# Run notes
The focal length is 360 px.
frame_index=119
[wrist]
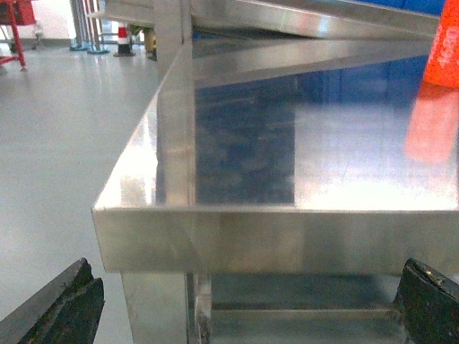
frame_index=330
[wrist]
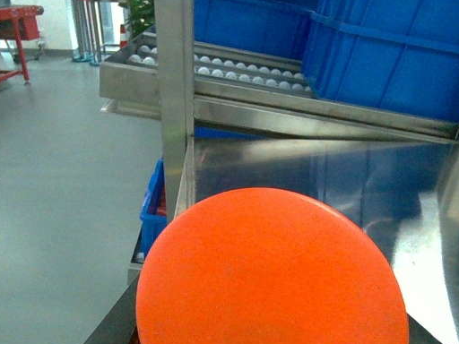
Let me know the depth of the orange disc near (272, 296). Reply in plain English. Maybe 6.2 centimeters.
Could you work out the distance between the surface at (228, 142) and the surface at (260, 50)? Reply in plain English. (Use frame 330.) Around 61.6 centimeters.
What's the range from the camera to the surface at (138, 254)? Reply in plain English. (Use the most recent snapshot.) That's 105.3 centimeters.
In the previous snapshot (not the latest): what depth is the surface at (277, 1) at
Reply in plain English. Somewhere near 69.6 centimeters.
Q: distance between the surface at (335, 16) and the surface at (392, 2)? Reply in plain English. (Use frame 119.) That's roughly 15.7 centimeters.
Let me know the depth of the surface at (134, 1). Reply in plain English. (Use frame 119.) 67.2 centimeters from the camera.
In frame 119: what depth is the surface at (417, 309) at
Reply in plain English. 9.3 centimeters.
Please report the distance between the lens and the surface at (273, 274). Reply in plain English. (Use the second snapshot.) Estimated at 6.3 centimeters.
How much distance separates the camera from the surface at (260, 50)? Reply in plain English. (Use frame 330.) It's about 122.2 centimeters away.
